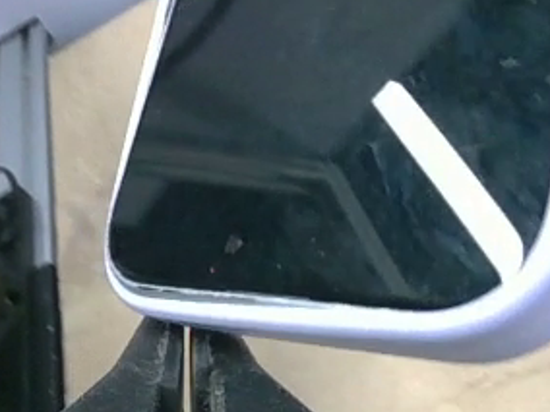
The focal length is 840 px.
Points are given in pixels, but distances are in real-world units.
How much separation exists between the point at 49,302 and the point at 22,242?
5.1 cm

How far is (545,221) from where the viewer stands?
83 millimetres

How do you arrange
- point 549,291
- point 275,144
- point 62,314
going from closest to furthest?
point 549,291, point 275,144, point 62,314

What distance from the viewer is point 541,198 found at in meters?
0.084

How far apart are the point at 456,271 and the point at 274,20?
0.162 feet

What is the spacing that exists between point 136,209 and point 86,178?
15.58 inches

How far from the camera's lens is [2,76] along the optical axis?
62.1 cm

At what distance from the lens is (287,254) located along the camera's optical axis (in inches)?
4.00

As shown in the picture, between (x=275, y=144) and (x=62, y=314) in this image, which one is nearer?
(x=275, y=144)

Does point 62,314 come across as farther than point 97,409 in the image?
Yes

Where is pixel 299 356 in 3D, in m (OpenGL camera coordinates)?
(0.009, -0.065, -0.360)

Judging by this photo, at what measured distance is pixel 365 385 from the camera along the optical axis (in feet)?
1.113

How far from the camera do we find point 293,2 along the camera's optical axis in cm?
11.8

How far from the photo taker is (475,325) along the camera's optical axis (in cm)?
8.4

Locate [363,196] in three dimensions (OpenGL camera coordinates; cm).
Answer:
(1.0, 0.1, -9.8)

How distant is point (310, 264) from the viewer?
99mm

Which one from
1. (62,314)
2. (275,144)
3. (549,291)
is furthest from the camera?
(62,314)

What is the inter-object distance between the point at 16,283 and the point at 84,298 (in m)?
0.041

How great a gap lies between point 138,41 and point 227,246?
1.611 ft

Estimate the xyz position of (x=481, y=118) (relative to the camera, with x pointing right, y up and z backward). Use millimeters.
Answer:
(22, 9, -92)

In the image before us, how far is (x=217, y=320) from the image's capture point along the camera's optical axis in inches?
4.21

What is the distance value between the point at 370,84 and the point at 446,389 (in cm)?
24.2

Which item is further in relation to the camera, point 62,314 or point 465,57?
point 62,314
